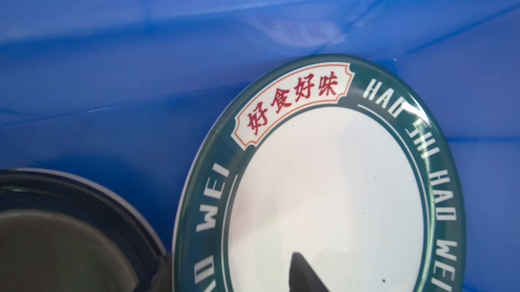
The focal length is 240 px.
- remaining stroke from the gripper tips to the plate at column 321, row 216: 37 mm.
- the plate at column 321, row 216 horizontal side vs hand: Right.
